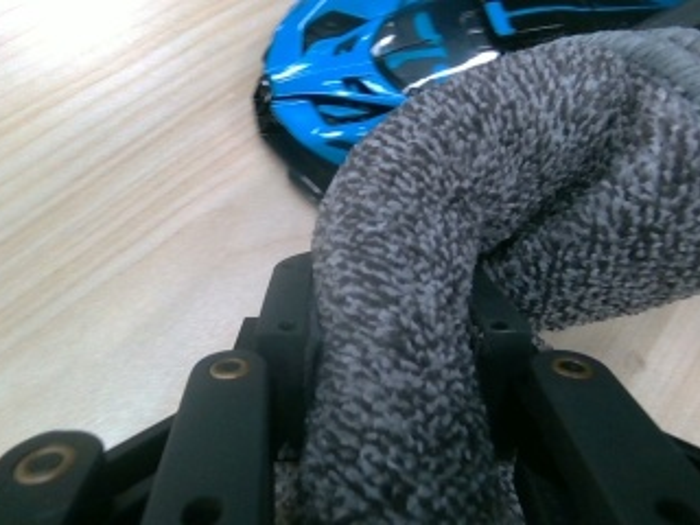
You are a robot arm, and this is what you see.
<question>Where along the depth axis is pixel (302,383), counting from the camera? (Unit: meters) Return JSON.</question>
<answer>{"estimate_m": 0.069}</answer>
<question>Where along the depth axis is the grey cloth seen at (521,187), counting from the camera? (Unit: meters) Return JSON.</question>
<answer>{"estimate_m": 0.080}</answer>
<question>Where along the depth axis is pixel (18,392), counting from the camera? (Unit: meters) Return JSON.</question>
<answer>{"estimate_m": 0.105}</answer>
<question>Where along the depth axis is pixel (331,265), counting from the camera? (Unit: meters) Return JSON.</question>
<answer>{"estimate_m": 0.075}</answer>
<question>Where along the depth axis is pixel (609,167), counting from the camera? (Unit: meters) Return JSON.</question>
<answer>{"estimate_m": 0.079}</answer>
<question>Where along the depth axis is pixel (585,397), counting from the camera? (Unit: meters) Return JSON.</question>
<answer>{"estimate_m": 0.063}</answer>
